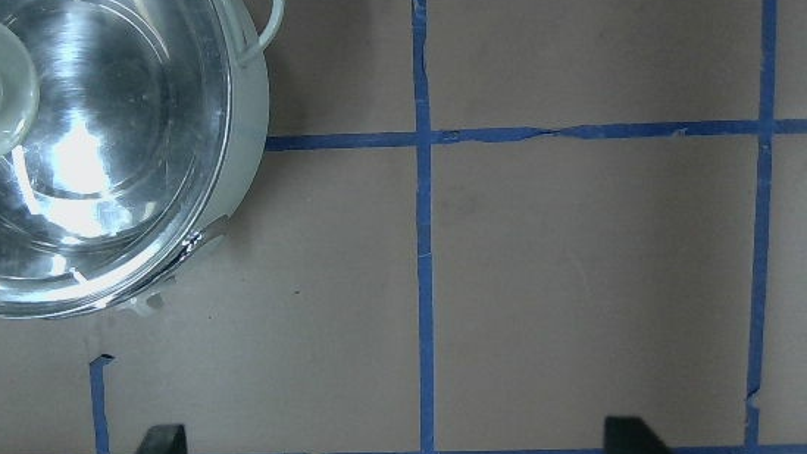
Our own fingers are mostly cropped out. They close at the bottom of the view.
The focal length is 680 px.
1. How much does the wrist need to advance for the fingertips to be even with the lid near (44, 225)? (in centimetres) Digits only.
26.0
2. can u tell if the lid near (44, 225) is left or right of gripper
left
